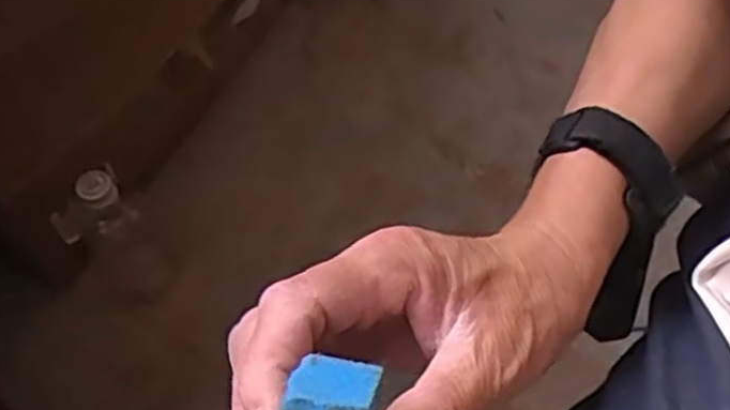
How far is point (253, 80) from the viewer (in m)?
0.965

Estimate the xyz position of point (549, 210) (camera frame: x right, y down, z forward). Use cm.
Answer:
(7.7, 0.2, 33.6)

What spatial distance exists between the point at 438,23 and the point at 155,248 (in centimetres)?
45.2

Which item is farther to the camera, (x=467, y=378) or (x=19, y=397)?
(x=19, y=397)

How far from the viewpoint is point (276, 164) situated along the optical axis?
3.058 ft

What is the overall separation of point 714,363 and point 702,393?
0.017 metres

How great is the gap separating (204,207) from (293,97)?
0.598ft

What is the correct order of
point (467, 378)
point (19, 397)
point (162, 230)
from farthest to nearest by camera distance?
1. point (162, 230)
2. point (19, 397)
3. point (467, 378)

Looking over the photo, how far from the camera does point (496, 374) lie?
0.268m

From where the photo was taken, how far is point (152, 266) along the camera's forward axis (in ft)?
2.769

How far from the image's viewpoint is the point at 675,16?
15.10 inches

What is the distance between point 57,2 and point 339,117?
0.384 meters

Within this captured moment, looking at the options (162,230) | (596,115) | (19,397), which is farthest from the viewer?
(162,230)

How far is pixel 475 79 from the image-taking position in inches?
39.17

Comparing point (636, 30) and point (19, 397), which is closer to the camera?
point (636, 30)

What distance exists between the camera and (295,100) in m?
0.977

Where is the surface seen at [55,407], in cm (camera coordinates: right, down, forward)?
(-28.5, 18.7, 77.8)

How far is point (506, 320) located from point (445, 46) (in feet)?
2.572

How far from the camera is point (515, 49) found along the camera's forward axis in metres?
1.022

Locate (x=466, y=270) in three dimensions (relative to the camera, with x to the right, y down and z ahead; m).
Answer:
(0.035, 0.023, 0.283)

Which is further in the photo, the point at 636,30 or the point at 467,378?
the point at 636,30

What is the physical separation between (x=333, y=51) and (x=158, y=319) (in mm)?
380

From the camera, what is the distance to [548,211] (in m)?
0.336
